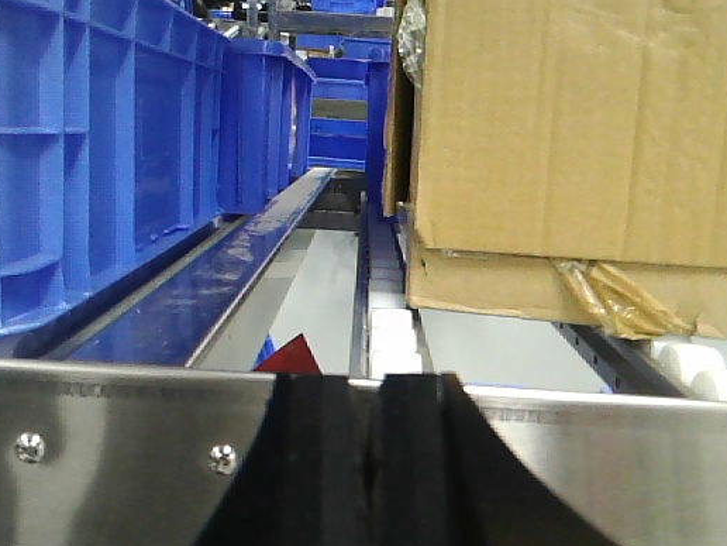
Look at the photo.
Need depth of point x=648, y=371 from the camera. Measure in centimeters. 33.5 centimeters
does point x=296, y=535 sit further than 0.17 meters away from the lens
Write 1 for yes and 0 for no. 0
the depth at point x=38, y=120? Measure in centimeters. 28.4 centimeters
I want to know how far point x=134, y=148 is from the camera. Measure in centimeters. 40.5 centimeters
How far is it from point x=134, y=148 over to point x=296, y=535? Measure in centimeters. 36.4 centimeters
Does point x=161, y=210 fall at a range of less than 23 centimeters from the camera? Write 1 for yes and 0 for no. 0
